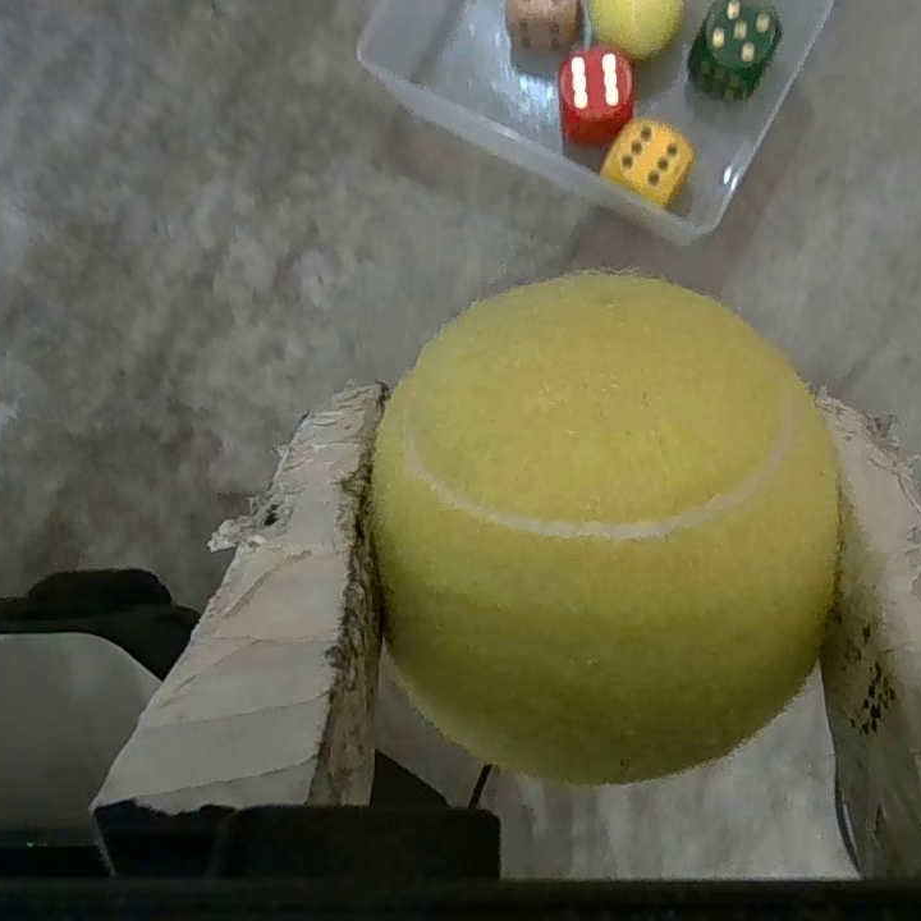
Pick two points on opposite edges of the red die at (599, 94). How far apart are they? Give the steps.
Real span ~ 4.8 cm
Edge pixels: (559, 94), (632, 94)
Span in pixels = 632 - 559 = 73 px
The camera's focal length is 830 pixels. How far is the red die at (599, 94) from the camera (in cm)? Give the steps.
Depth = focal length * real span / span in pixels = 830 * 4.8 / 73 = 54.6 cm
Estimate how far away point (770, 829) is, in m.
0.59
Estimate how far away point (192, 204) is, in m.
0.61
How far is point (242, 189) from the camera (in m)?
0.61
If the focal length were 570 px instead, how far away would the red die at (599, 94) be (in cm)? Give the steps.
Depth = focal length * real span / span in pixels = 570 * 4.8 / 73 = 37.5 cm
